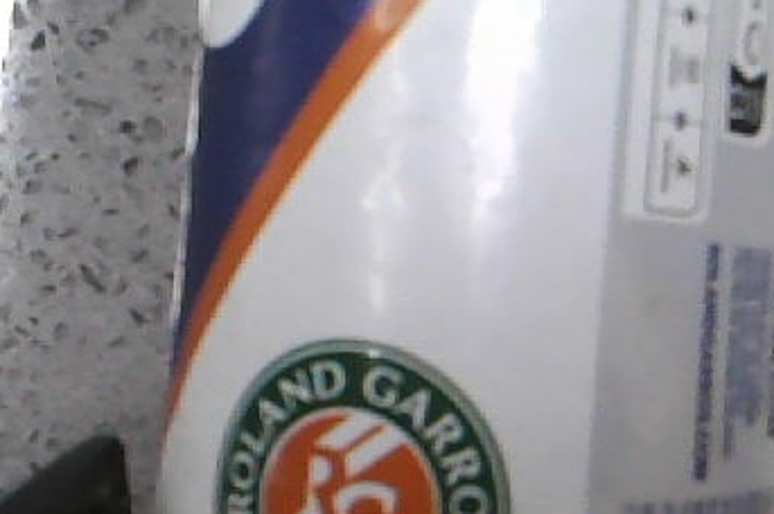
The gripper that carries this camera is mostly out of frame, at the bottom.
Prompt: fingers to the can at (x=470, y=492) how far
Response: About 0.035 m.

